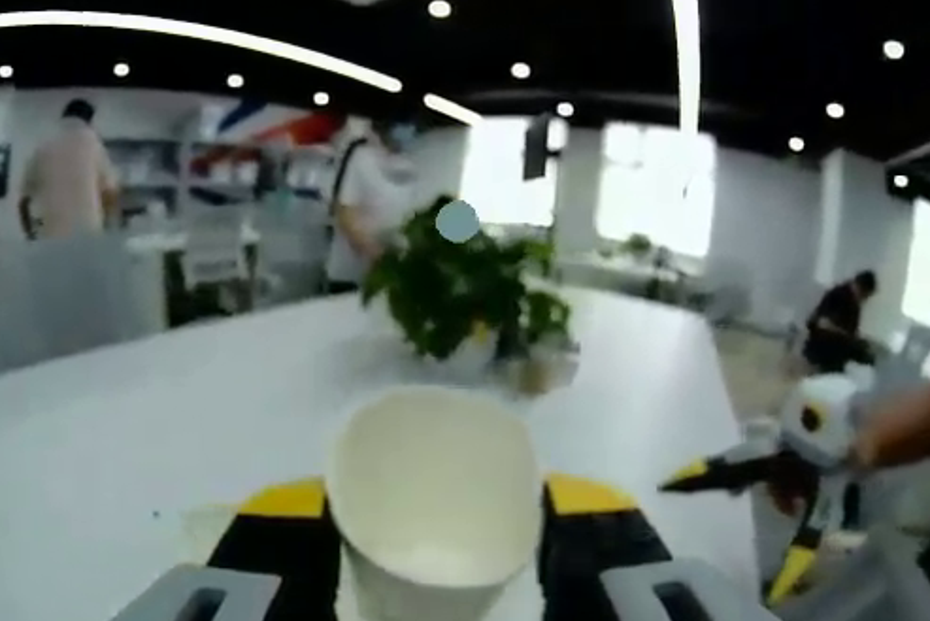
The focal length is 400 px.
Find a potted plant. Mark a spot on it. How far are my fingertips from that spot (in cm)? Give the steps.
Where the fingertips would meet: pixel (418, 462), depth ≈ 12.4 cm
Potted plant: pixel (453, 295), depth ≈ 62.9 cm
Forward = object depth - fingertip depth = 62.9 - 12.4 = 50.5 cm
Right of the fingertips ≈ 4.6 cm
Down from the fingertips ≈ -6.9 cm
Total distance = √(forward² + right² + down²) = √(50.5² + 4.6² + (-6.9)²) = 51.2 cm
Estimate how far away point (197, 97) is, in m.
4.08
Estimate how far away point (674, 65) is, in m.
3.15
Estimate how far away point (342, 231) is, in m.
1.47
